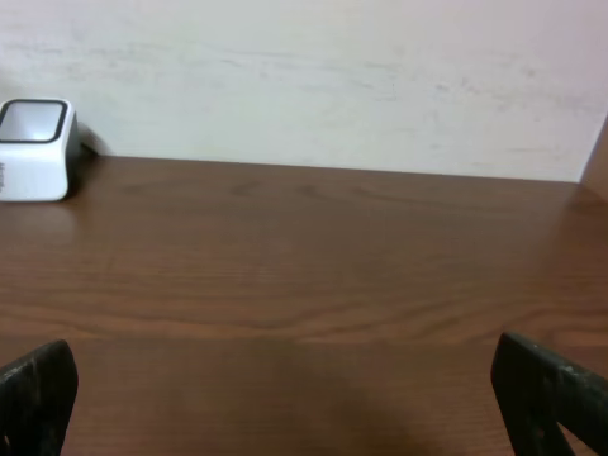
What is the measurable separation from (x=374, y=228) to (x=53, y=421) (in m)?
0.430

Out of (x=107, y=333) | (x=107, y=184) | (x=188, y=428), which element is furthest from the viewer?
(x=107, y=184)

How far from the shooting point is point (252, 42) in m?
0.529

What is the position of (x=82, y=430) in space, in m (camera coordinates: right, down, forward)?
(-0.134, 0.122, 0.238)

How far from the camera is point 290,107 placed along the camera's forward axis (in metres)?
0.577

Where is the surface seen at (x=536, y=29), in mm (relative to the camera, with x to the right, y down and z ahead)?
(310, -266, 567)

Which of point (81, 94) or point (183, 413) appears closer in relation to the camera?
point (183, 413)

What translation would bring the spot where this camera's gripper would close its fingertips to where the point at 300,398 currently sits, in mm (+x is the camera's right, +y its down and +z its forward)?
(4, 80, 183)

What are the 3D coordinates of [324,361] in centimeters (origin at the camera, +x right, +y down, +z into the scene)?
(1.5, 9.9, 30.8)

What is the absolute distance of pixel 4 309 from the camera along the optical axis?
0.309m

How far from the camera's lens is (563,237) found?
52.2 cm

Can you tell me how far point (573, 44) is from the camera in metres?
0.585

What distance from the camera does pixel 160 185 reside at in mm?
520

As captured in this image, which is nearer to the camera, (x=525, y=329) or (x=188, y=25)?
(x=525, y=329)

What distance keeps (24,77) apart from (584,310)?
698 millimetres

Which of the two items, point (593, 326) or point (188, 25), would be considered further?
point (188, 25)

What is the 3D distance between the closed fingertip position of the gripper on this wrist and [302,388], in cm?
20.5

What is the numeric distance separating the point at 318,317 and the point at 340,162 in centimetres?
33.3

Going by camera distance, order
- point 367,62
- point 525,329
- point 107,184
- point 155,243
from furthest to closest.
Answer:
point 367,62, point 107,184, point 155,243, point 525,329

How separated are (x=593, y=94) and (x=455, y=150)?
20.8 centimetres

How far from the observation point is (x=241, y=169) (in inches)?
23.21

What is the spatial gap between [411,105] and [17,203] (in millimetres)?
525

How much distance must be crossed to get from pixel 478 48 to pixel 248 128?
33.1cm

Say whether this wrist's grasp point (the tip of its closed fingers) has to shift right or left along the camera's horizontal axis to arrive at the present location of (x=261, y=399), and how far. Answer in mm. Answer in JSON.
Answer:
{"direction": "left", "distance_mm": 22}

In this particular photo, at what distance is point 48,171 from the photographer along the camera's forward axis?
0.436 meters

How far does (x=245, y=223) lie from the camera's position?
1.520ft

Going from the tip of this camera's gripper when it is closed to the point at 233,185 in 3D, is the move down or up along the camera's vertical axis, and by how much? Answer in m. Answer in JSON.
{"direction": "up", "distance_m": 0.091}
